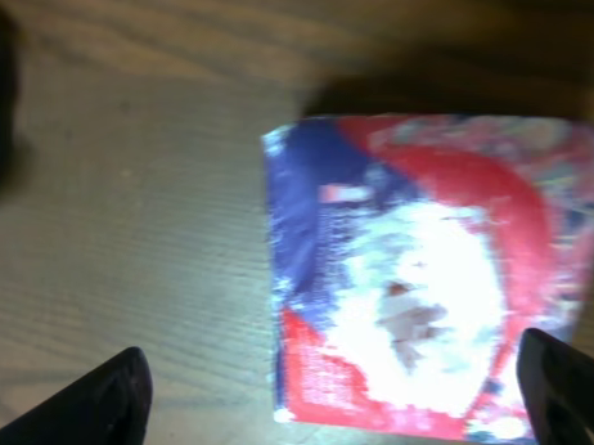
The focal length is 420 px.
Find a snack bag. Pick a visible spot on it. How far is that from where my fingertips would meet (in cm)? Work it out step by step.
Where the fingertips would meet: pixel (320, 375), depth ≈ 9.5 cm
Snack bag: pixel (437, 211), depth ≈ 13.9 cm
Forward = object depth - fingertip depth = 13.9 - 9.5 = 4.4 cm
Right of the fingertips ≈ 3.9 cm
Down from the fingertips ≈ -3.8 cm
Distance = √(forward² + right² + down²) = √(4.4² + 3.9² + (-3.8)²) = 7.0 cm
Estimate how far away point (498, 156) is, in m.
0.135
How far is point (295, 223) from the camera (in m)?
0.152
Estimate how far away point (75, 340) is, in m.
0.255
